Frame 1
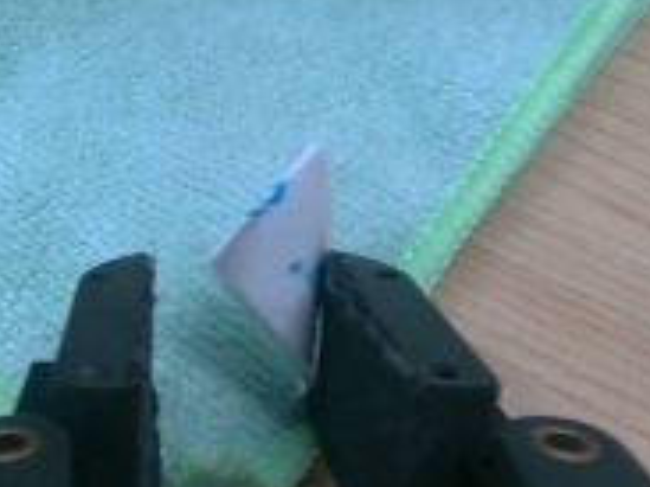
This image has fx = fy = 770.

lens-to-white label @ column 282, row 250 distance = 90 millimetres
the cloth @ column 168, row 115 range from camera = 142 millimetres
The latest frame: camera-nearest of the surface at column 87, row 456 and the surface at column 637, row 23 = the surface at column 87, row 456
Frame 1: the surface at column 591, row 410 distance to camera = 120 millimetres
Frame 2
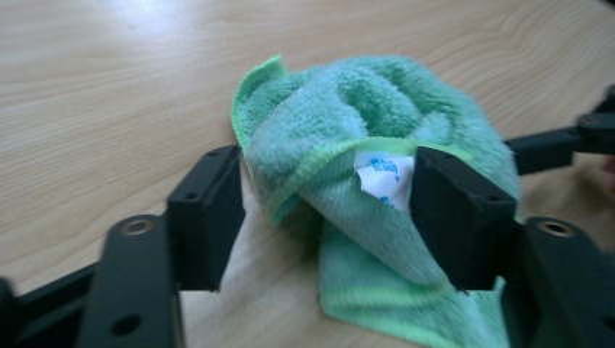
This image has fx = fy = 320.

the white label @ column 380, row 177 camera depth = 106 millimetres
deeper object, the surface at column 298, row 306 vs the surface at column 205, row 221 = the surface at column 298, row 306
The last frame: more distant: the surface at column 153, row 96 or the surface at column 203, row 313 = the surface at column 153, row 96
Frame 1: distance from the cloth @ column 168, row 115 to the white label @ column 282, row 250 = 62 millimetres
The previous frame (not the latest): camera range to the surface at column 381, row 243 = 116 millimetres
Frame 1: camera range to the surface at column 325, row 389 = 92 millimetres
